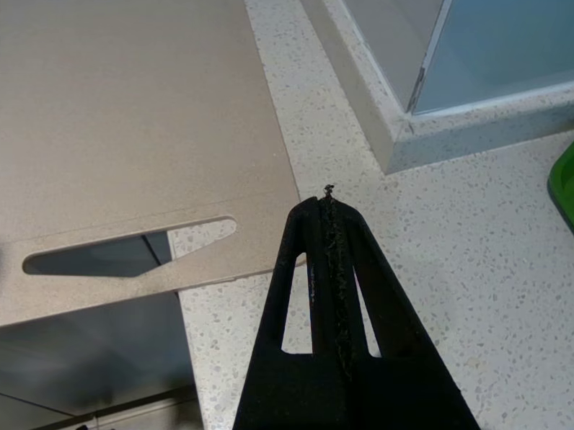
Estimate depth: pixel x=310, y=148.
I'd estimate 35.7 centimetres.
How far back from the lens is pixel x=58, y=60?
Around 40.3 centimetres.
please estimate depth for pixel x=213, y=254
Around 31.3 centimetres.
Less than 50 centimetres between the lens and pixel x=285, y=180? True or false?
True.
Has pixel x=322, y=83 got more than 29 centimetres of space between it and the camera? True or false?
True.
